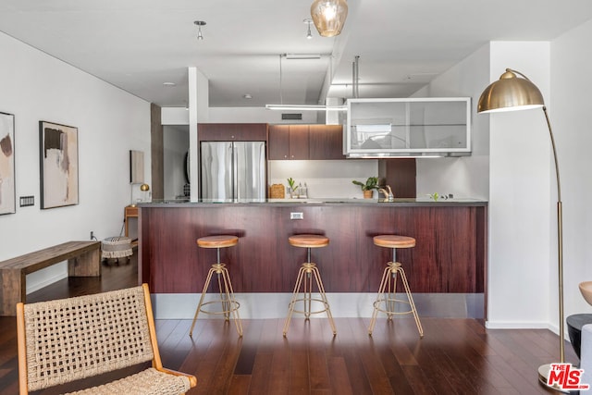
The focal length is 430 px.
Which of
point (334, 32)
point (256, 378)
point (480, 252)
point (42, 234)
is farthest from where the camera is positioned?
point (42, 234)

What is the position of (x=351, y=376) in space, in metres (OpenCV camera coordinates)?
(0.36, 1.18, 2.81)

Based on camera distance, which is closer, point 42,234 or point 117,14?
point 117,14

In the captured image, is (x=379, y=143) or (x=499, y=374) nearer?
(x=499, y=374)

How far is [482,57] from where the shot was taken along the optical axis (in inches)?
152

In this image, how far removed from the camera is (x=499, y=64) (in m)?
3.73

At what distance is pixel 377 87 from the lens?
5.67 m

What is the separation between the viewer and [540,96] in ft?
8.31

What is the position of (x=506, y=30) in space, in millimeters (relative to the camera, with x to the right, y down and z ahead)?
(1694, -1341, 3441)

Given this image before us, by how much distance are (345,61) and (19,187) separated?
12.1 feet

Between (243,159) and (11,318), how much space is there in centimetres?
366

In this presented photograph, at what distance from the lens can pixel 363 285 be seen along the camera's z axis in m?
4.06

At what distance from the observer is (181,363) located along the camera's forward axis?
3.04 meters

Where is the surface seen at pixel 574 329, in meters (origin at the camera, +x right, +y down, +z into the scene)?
(1.62, 0.77, 2.48)

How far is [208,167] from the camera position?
6.43 m

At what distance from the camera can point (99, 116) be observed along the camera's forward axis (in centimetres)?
630

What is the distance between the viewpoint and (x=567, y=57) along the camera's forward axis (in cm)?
349

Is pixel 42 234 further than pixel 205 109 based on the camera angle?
No

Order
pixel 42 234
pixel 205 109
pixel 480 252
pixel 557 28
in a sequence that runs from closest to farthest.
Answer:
pixel 557 28
pixel 480 252
pixel 42 234
pixel 205 109

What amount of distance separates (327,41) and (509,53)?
1.80 m

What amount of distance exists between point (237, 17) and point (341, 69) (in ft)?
4.42

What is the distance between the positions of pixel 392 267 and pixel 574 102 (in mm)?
1968

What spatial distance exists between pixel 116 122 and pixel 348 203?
15.1 feet
